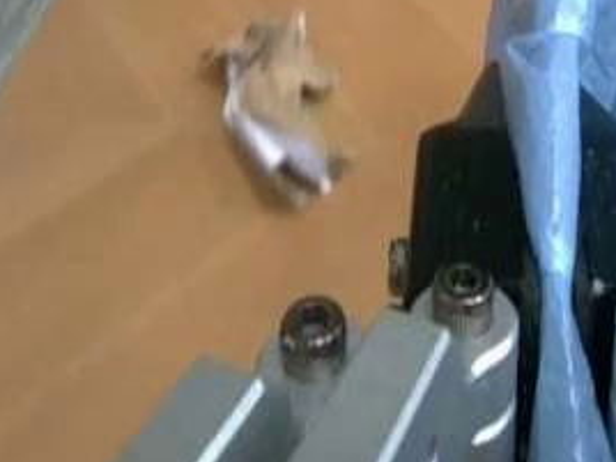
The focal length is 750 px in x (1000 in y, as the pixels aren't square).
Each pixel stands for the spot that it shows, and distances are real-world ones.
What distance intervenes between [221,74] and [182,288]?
0.641ft

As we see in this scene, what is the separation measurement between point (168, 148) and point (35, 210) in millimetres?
114

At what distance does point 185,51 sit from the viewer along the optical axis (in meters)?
0.790

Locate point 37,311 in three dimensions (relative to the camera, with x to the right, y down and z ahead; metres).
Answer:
(-0.205, 0.044, 0.647)

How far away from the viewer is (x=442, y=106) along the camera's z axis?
70.6 cm

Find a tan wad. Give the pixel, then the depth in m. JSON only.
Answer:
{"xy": [279, 104], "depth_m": 0.674}

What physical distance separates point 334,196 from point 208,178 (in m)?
0.115

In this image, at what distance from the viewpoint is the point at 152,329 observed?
62.2cm

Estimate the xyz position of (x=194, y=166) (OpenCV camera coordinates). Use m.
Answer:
(-0.099, -0.045, 0.706)

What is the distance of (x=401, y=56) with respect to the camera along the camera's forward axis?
75.0 centimetres

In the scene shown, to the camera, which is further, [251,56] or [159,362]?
[251,56]

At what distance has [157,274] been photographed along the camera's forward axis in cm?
65.0

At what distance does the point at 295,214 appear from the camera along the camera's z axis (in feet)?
2.169

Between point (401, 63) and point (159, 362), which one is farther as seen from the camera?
point (401, 63)

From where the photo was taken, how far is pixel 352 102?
72.3cm

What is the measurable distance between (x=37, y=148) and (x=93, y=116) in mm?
51

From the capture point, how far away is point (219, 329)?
61.2cm
